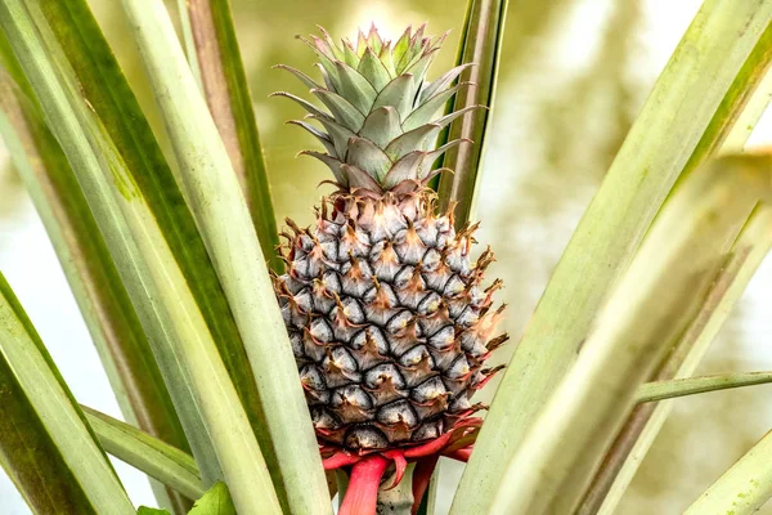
Query: Edge to edge, how wide is the unripe pineapple seen at 384,255, in inches?
Result: 4.7 inches
Query: Along whichever side is longest, how long is the unripe pineapple seen at 384,255, in inches?
Result: 9.4 inches
Query: Let's figure out how wide the pineapple crown is. Give it in inches.
Result: 4.3 inches
